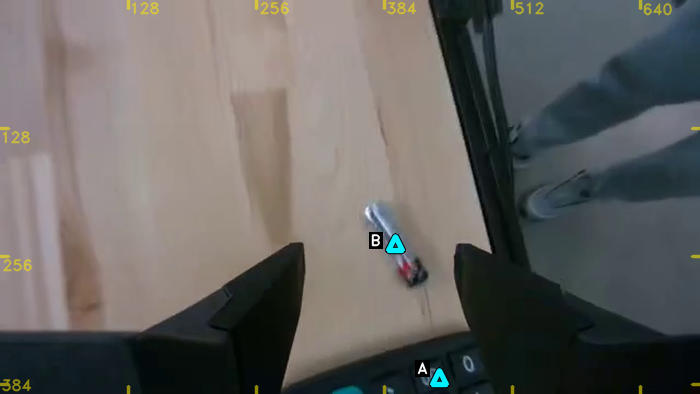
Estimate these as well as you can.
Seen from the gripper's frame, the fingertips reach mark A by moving 3 cm right, 9 cm down and 4 cm forward.
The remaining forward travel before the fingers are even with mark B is 8 cm.
